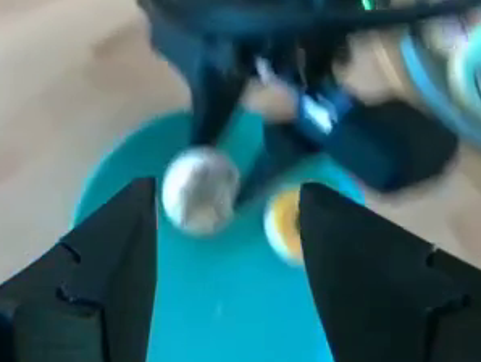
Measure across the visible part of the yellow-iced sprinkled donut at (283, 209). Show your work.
Real span ~ 4.1 cm
Edge pixels: (281, 193), (284, 259)
Span in pixels = sqrt((284 - 281)**2 + (259 - 193)**2) = 66 px
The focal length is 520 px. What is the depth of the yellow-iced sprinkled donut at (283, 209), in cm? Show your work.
Distance from the camera = focal length * real span / span in pixels = 520 * 4.1 / 66 = 32.3 cm
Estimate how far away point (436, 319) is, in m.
0.060
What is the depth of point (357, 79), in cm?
42.1
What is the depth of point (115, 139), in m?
0.339
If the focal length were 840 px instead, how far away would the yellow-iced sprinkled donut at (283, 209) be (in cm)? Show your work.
Distance from the camera = focal length * real span / span in pixels = 840 * 4.1 / 66 = 52.2 cm
